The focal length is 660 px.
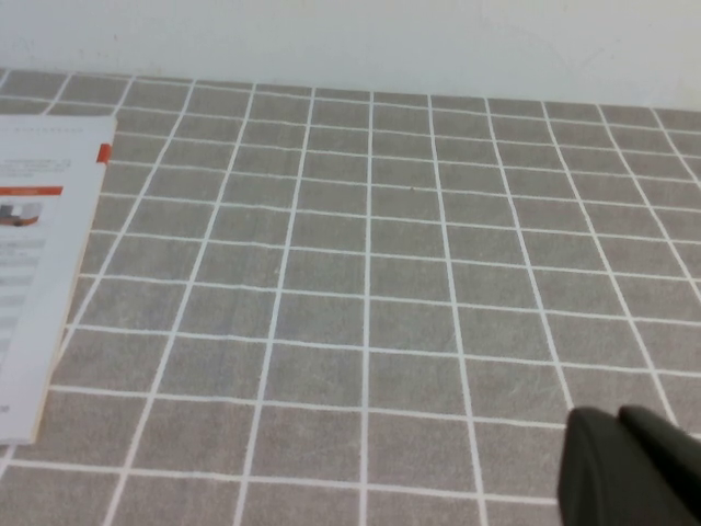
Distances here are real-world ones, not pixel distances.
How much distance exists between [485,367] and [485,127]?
0.266m

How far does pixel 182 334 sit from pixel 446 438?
0.459 feet

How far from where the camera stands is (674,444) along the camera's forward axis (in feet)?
0.325

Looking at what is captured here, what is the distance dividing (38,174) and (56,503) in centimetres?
24.6

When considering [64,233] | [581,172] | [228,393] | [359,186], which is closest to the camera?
[228,393]

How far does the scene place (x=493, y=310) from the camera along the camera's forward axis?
37.1 centimetres

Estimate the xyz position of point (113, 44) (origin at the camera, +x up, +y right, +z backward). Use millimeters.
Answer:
(188, -190, -541)

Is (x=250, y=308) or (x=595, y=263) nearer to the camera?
(x=250, y=308)

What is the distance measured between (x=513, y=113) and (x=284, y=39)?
0.655ft

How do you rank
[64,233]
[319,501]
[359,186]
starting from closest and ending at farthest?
[319,501] → [64,233] → [359,186]

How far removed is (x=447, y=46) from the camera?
0.545m

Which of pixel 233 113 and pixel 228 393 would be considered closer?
pixel 228 393

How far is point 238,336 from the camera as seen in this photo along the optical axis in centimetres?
33.9

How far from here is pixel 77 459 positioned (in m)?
0.277

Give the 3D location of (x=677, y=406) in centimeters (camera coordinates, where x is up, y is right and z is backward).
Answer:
(-6.3, 16.1, -32.9)

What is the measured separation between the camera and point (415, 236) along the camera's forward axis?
1.376 ft

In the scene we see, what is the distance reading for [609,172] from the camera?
19.70 inches

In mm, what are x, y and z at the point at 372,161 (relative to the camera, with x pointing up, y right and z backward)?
(85, 18, -486)

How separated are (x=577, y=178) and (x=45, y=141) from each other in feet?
1.245

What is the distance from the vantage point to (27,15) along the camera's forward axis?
524mm

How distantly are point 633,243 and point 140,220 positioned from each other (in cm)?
31.2

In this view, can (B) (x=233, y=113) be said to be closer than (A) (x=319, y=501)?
No

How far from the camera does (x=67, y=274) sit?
0.363 metres
